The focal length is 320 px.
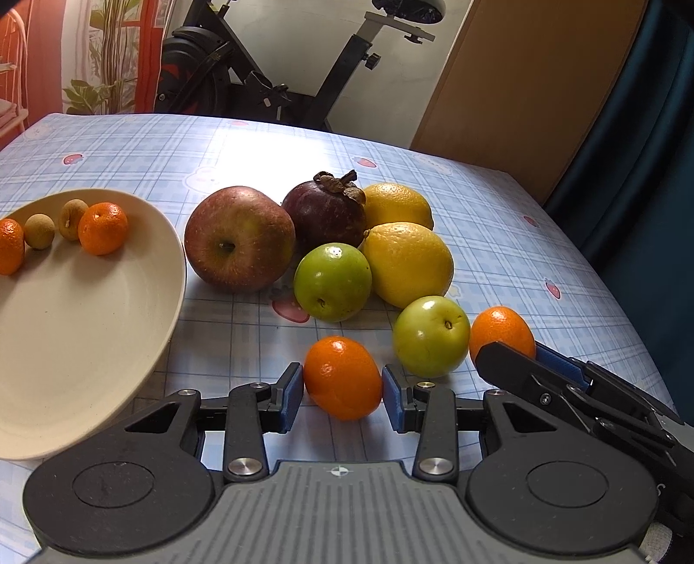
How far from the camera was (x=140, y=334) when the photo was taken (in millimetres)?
149

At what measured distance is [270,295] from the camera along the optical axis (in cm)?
20.3

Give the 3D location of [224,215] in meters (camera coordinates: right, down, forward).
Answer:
(-0.061, -0.041, 0.159)

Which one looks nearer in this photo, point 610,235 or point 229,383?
point 229,383

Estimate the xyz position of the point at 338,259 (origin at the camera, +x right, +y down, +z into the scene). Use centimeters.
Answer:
(-0.1, -2.0, 17.9)

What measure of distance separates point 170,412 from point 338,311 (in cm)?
11.5

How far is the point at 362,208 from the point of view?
212 mm

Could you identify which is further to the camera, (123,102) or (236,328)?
(123,102)

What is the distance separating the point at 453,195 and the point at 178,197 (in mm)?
325

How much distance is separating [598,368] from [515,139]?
0.55 m

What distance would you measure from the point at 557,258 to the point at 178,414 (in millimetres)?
467

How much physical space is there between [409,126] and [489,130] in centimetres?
67.0

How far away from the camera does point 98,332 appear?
0.14m

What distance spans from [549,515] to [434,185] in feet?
1.34

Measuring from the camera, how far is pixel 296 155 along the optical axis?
346mm

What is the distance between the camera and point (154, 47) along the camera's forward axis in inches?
26.37

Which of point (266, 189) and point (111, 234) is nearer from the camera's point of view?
point (111, 234)

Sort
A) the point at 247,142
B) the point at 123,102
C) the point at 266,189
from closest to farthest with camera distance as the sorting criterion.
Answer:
the point at 266,189
the point at 247,142
the point at 123,102

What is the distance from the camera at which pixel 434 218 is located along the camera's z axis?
33.1 centimetres

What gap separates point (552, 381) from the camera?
116 millimetres

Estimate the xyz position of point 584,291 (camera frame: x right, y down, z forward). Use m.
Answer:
(0.329, -0.004, 0.344)

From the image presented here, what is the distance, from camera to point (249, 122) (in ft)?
1.27

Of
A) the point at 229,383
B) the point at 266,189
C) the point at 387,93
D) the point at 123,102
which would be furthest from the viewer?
the point at 387,93
